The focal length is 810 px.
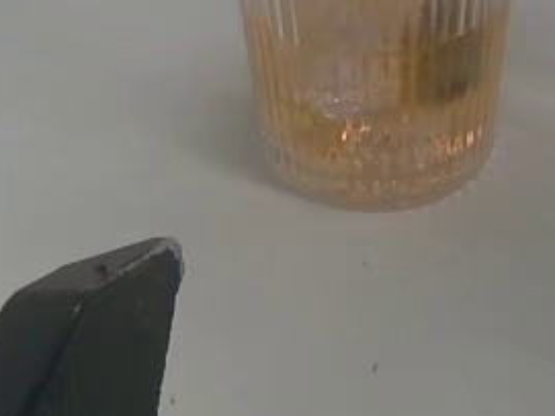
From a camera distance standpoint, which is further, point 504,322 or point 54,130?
point 54,130

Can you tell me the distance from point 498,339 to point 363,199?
0.053 meters

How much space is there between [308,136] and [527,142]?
0.061 m

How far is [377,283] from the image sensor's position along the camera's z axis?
19.0 cm

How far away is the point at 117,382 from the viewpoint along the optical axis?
0.271 feet

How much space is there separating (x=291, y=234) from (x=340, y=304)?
0.025 metres

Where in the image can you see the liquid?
[445,62]

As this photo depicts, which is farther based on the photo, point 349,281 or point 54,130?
point 54,130

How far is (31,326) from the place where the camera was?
75 millimetres

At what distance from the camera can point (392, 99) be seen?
0.193 m

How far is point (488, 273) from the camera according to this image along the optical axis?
0.187 metres

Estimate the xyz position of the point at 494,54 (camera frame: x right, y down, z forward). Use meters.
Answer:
(0.055, -0.039, 0.201)

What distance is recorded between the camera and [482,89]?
0.664 ft

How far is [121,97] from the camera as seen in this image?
0.817 ft

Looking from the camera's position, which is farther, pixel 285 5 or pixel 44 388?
pixel 285 5

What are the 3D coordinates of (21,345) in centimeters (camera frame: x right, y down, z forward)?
(-2.2, 1.2, 7.2)

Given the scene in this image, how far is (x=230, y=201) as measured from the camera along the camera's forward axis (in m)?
0.214

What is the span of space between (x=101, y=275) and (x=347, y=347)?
0.337 ft
